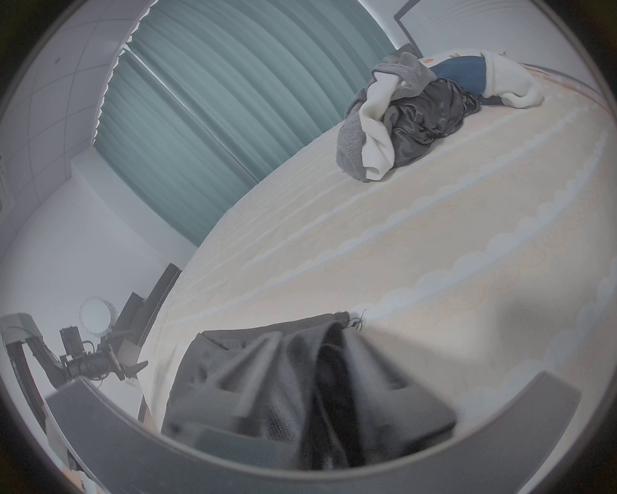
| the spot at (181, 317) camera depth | 40 cm. |
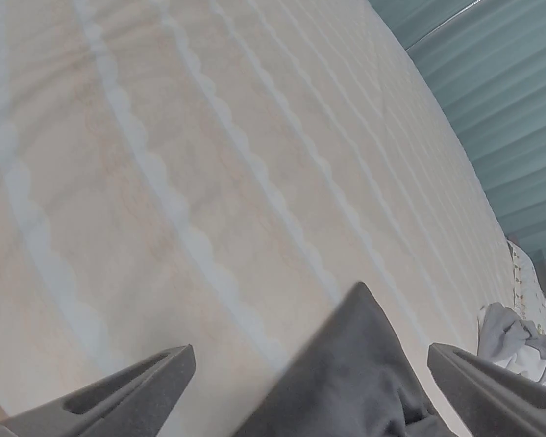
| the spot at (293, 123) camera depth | 25 cm. |
